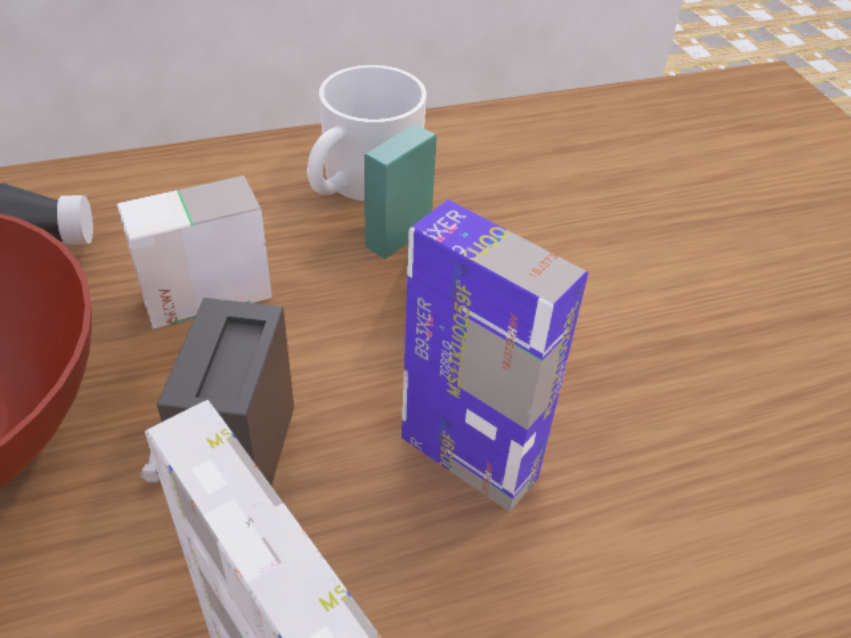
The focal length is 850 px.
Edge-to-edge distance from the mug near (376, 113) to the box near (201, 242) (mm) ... 55
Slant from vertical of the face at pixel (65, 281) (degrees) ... 17
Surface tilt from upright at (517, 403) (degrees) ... 0
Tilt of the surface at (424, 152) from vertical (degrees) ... 1
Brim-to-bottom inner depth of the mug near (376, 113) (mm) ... 59
